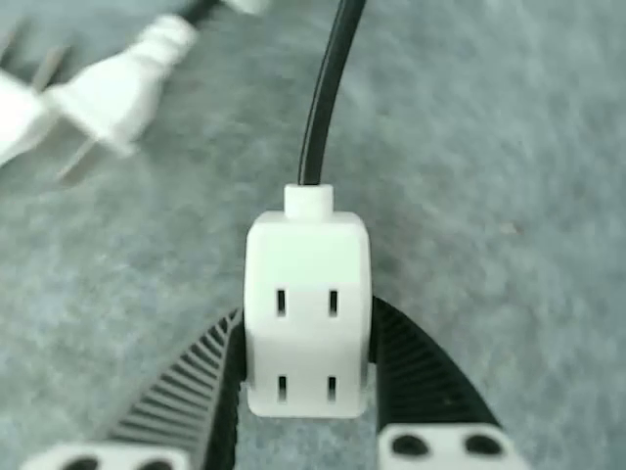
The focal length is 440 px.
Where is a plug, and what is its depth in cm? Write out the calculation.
Location: (307, 286)
Edge pixels: (308, 186), (308, 416)
Span in the image = 416 - 186 = 230 px
True span: about 5.5 cm
Depth = focal length * true span / span in the image = 440 * 5.5 / 230 = 10.5 cm
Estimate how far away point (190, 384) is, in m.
0.090
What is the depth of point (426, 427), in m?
0.078
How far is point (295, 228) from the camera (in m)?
0.100
